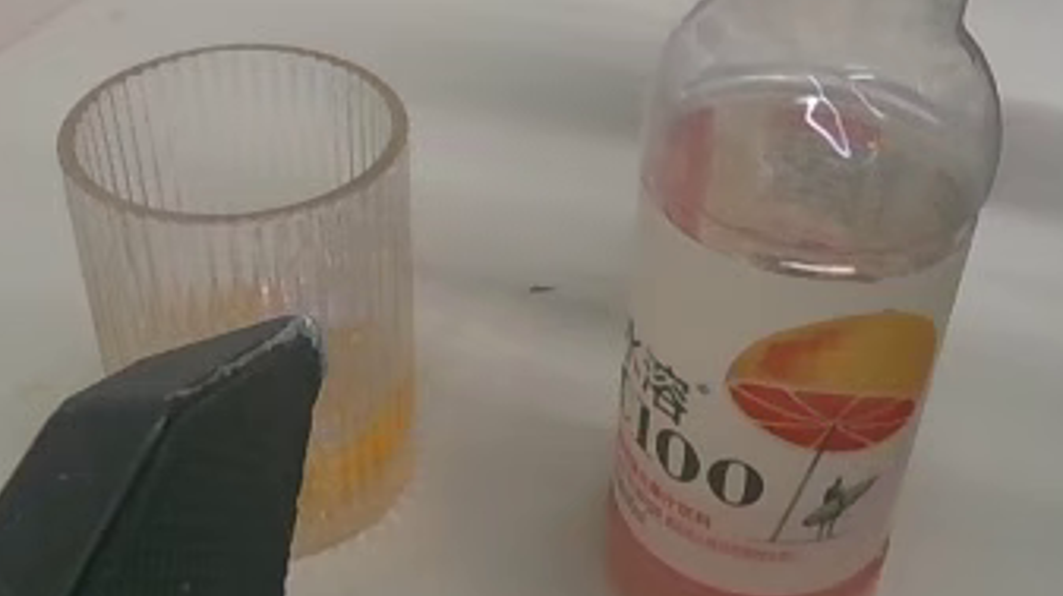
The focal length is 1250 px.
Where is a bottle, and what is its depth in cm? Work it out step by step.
Location: (824, 130)
Edges: (655, 102), (988, 185)
Span in the image = sqrt((988 - 655)^2 + (185 - 102)^2) = 343 px
Actual span ≈ 5.7 cm
Depth = focal length * actual span / span in the image = 1250 * 5.7 / 343 = 20.8 cm
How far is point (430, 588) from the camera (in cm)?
27.7
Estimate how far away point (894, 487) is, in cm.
24.5
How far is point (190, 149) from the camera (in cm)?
27.5
